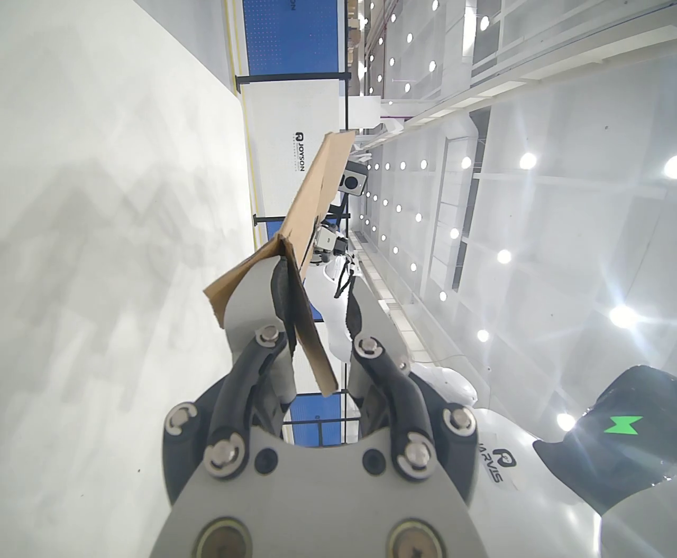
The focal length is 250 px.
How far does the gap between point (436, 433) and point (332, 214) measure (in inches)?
14.84

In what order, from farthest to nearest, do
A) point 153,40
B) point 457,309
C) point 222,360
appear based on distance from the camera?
1. point 457,309
2. point 222,360
3. point 153,40

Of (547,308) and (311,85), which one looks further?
(547,308)

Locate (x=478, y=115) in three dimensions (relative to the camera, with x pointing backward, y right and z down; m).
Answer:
(-3.979, 2.544, -2.749)

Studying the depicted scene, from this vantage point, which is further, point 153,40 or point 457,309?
point 457,309

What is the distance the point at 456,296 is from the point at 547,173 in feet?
8.231

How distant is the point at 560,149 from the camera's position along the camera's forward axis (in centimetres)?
275.7

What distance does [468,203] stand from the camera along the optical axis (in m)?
4.460

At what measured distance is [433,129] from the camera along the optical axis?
4993 millimetres

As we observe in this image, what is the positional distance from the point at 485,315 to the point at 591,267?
1736 mm

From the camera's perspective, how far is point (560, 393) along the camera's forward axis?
118.31 inches

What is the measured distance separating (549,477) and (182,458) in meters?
0.566

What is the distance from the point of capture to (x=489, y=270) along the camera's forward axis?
400.0 centimetres

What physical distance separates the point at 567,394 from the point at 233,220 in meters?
4.277

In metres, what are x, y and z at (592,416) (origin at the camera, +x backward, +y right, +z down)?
(-0.408, 0.480, 0.238)

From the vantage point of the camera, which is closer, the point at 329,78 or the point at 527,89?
the point at 329,78

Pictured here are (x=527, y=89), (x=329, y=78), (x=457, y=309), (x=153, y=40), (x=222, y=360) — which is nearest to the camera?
(x=153, y=40)

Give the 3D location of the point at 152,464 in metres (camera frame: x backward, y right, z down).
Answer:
(-0.242, -0.173, 0.183)

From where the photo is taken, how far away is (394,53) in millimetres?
5260

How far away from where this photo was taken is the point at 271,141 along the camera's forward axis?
109.68 inches

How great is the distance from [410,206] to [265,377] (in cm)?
669.4

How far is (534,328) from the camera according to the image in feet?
10.869

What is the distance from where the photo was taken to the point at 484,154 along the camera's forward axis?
3.883 meters
